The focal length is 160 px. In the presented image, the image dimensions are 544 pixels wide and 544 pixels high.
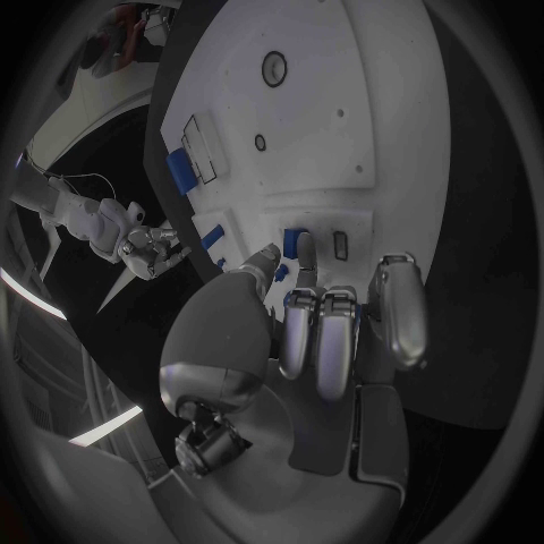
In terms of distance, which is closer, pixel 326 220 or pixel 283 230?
pixel 326 220

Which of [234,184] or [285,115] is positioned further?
[234,184]

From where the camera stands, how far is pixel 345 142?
78 mm

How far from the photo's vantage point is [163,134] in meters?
0.215

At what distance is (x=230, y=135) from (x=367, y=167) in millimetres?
139

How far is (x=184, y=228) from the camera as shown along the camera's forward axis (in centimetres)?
45.5

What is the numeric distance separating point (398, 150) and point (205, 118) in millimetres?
186

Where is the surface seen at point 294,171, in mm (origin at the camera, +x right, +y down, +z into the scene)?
(15, -66, 114)

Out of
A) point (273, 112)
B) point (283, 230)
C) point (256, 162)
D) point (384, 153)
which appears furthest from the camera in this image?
point (283, 230)

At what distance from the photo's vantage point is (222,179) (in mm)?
189

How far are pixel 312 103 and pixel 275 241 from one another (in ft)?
0.394

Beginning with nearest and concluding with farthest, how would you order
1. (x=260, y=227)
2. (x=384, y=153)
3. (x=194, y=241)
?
(x=384, y=153)
(x=260, y=227)
(x=194, y=241)

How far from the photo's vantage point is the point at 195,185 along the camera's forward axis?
0.744 feet

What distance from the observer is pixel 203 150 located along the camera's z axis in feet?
0.498

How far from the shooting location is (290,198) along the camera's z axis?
14.2 cm

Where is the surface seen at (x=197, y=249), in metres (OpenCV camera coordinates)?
(-0.253, -0.062, 0.469)

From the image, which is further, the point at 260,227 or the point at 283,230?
the point at 260,227

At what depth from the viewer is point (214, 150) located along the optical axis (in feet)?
0.493

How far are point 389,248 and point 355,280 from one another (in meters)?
0.046

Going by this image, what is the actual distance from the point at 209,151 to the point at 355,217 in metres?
0.163

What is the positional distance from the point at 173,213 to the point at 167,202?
4.8 cm

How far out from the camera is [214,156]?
5.99 inches

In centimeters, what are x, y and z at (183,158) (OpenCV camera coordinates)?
(-14.7, -14.8, 19.6)
